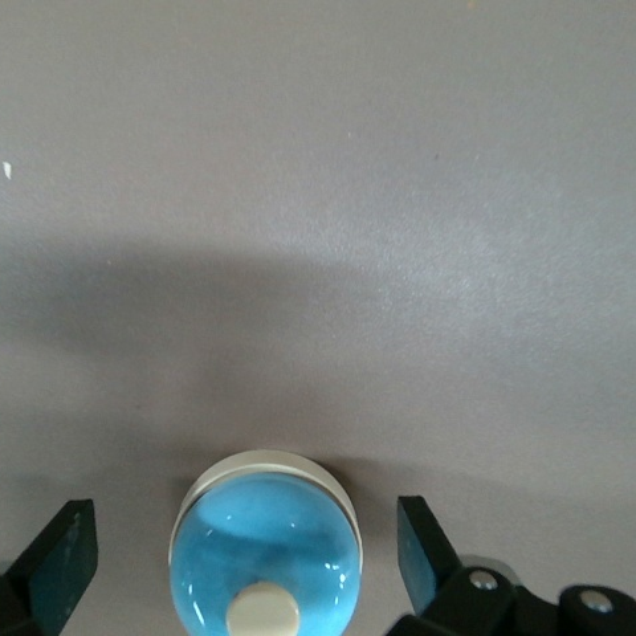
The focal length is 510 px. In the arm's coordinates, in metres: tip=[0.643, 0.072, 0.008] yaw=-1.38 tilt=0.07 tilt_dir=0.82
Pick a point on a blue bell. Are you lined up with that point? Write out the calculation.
Blue bell: pixel (265, 558)
Spot straight below the gripper: (246, 506)
Error right in the image ≈ 0.007 m
Error up in the image ≈ -0.004 m
Image right, in the arm's axes = (cos(yaw), sin(yaw)) = (cos(-1.38), sin(-1.38)) = (0.190, -0.982)
Image up, in the arm's axes = (-sin(yaw), cos(yaw)) = (0.982, 0.190)
Move = error right * image right + error up * image up = 0.007 * (0.190, -0.982) + (-0.004) * (0.982, 0.190) = (-0.003, -0.008) m
Target = tip + move = (0.643, 0.072) + (-0.003, -0.008) = (0.640, 0.064) m
Length of the move = sqrt((-0.003)^2 + (-0.008)^2) = 0.009 m
Lined up (within 0.02 m)? 0.009 < 0.02, so yes
